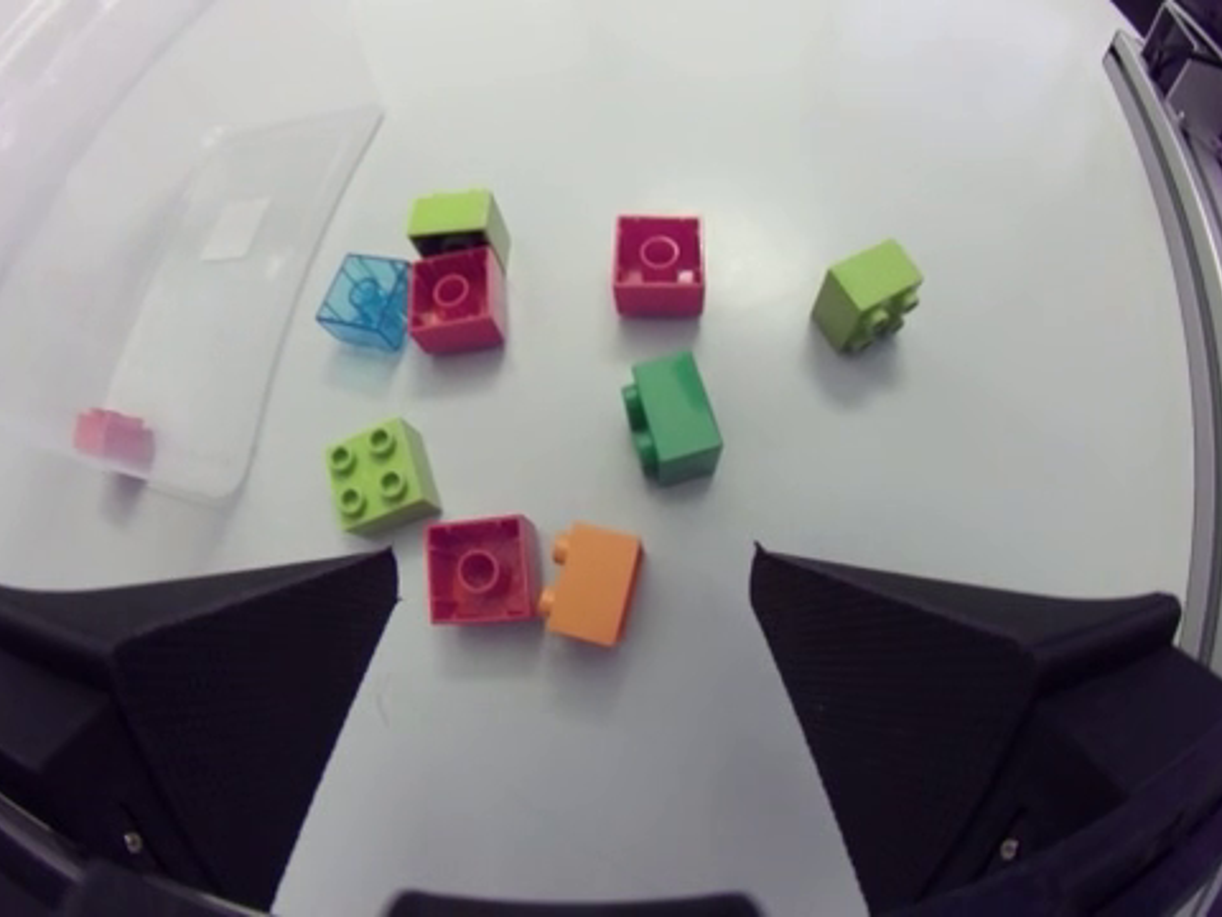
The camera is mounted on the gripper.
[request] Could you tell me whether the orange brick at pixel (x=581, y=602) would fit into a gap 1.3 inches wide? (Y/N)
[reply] Y
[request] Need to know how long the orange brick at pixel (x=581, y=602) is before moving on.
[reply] 1.2 inches
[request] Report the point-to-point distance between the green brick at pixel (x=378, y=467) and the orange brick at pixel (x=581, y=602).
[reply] 3.3 inches
